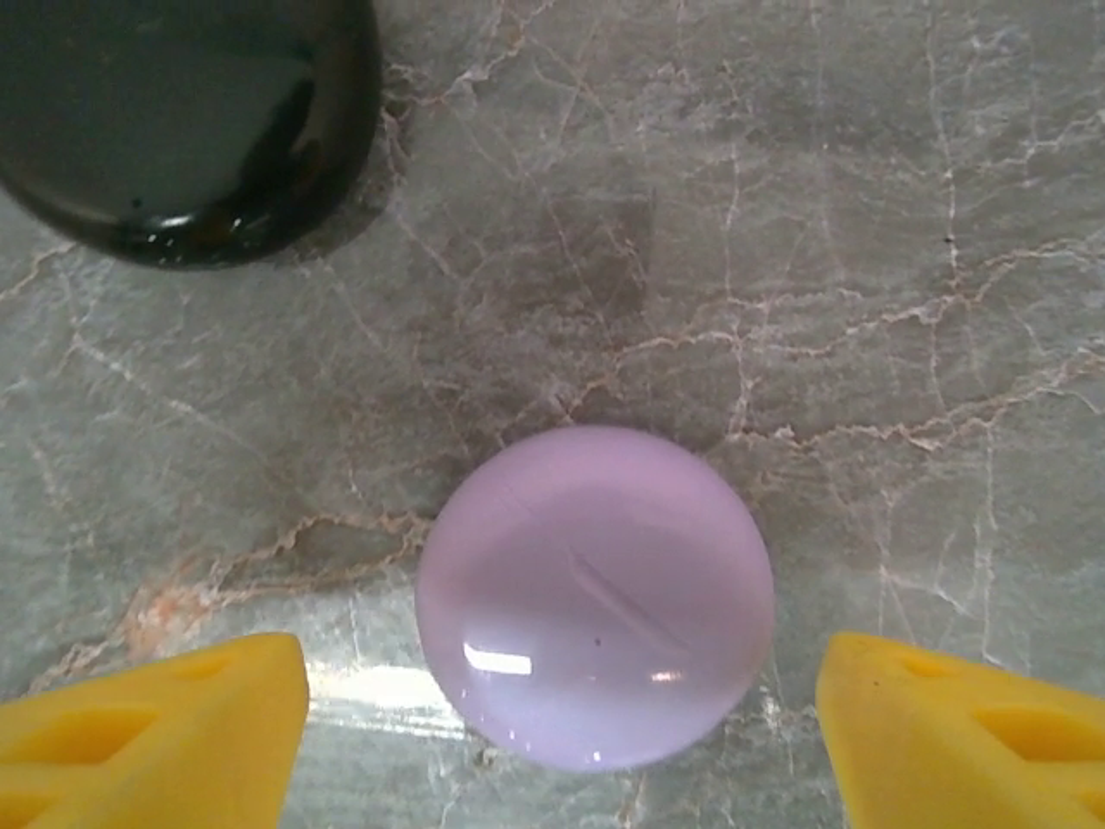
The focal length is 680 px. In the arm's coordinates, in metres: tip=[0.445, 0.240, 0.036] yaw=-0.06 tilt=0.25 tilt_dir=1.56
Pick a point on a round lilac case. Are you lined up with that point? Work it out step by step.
Round lilac case: pixel (596, 596)
Going straight down, the gripper lands at: (562, 662)
Error right in the image: about 0.004 m
Error up in the image: about 0.012 m
Image right, in the arm's axes = (cos(yaw), sin(yaw)) = (cos(-0.06), sin(-0.06)) = (0.998, -0.060)
Image up, in the arm's axes = (-sin(yaw), cos(yaw)) = (0.060, 0.998)
Move = error right * image right + error up * image up = 0.004 * (0.998, -0.060) + 0.012 * (0.060, 0.998) = (0.005, 0.012) m
New position = tip + move = (0.445, 0.240) + (0.005, 0.012) = (0.450, 0.252) m
Distance to move = sqrt(0.005^2 + 0.012^2) = 0.013 m
Lined up (within 0.02 m)? 0.013 < 0.02, so yes
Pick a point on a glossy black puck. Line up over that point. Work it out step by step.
Glossy black puck: pixel (182, 121)
Going straight down, the gripper lands at: (562, 662)
Error right in the image: about -0.042 m
Error up in the image: about 0.070 m
Image right, in the arm's axes = (cos(yaw), sin(yaw)) = (cos(-0.06), sin(-0.06)) = (0.998, -0.060)
Image up, in the arm's axes = (-sin(yaw), cos(yaw)) = (0.060, 0.998)
Move = error right * image right + error up * image up = -0.042 * (0.998, -0.060) + 0.070 * (0.060, 0.998) = (-0.038, 0.072) m
New position = tip + move = (0.445, 0.240) + (-0.038, 0.072) = (0.407, 0.312) m
Distance to move = sqrt((-0.038)^2 + 0.072^2) = 0.081 m
Lined up before the move (within 0.02 m)? 0.081 >= 0.02, so no
